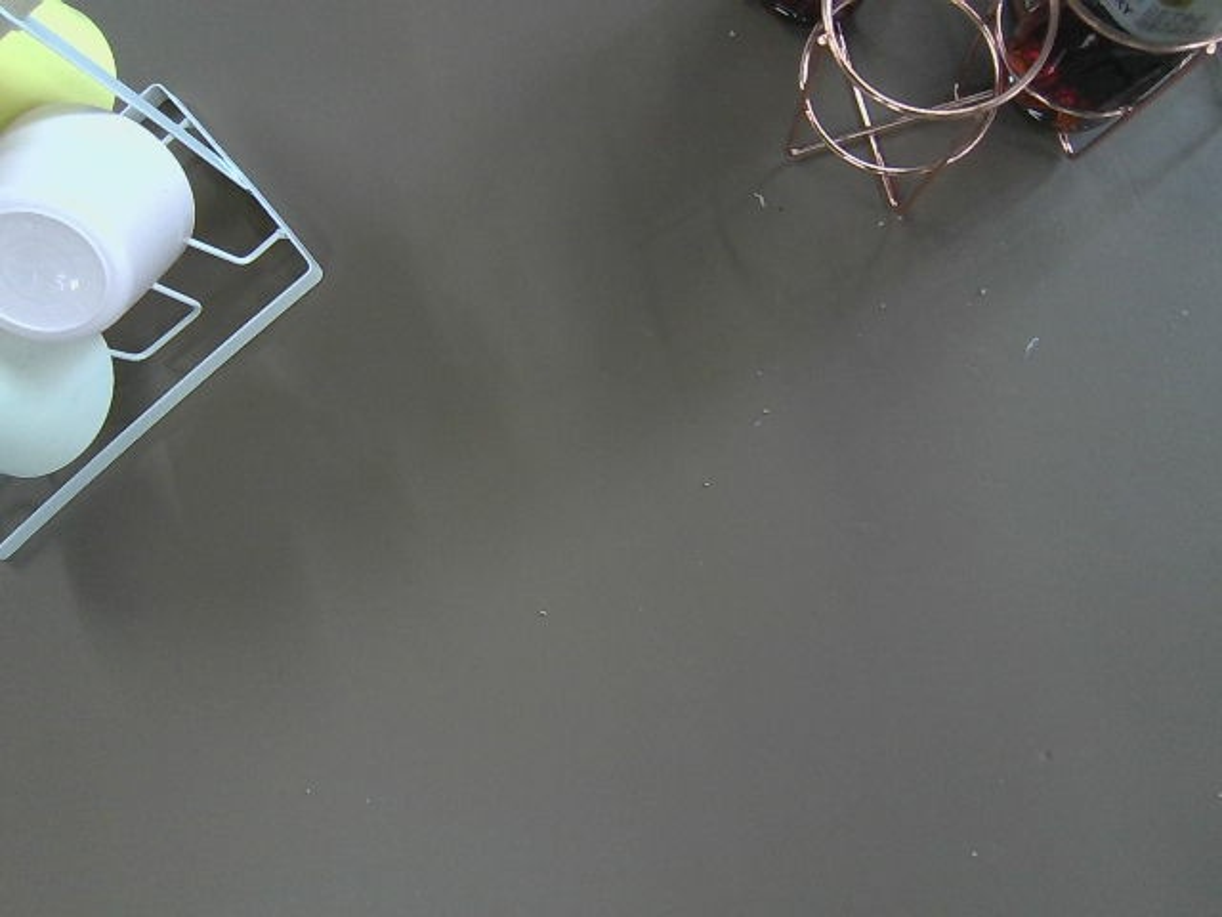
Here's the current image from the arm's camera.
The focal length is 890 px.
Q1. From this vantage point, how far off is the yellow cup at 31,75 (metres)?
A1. The depth of the yellow cup at 31,75 is 0.34 m.

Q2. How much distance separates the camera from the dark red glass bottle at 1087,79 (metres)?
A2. Along the camera's viewing axis, the dark red glass bottle at 1087,79 is 0.37 m out.

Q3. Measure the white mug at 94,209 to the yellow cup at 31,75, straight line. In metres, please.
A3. As the crow flies, the white mug at 94,209 to the yellow cup at 31,75 is 0.08 m.

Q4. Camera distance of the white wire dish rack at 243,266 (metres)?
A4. In this image, the depth of the white wire dish rack at 243,266 is roughly 0.46 m.

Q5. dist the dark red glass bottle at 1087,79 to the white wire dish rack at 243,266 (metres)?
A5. The white wire dish rack at 243,266 lies at a distance from the dark red glass bottle at 1087,79 of about 0.40 m.

